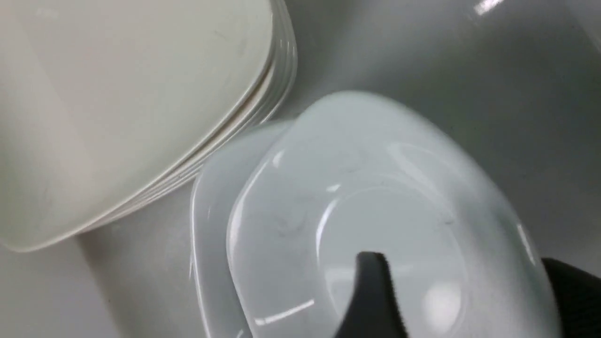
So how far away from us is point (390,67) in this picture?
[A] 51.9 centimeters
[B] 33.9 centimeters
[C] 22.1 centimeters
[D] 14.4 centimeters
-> [C]
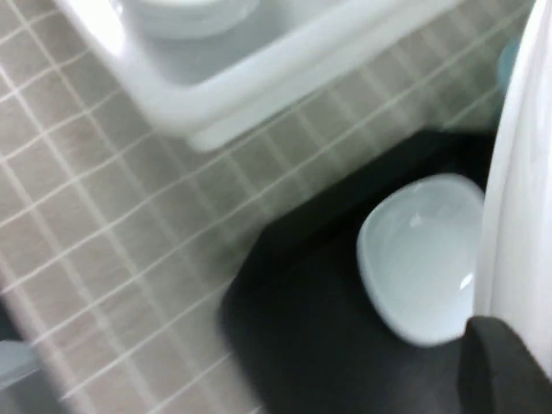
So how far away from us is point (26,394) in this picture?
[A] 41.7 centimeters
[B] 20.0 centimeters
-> [A]
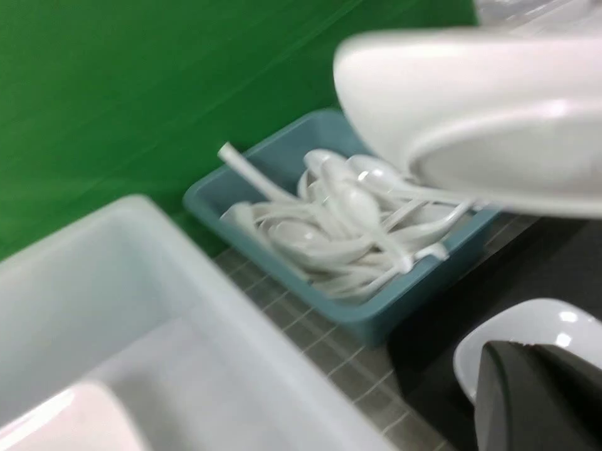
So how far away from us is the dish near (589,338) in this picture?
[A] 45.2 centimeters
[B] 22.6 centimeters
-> [A]
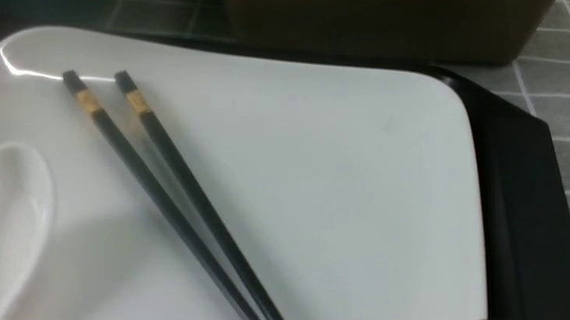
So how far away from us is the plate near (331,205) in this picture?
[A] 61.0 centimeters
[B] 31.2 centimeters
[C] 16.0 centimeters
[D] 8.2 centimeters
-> [B]
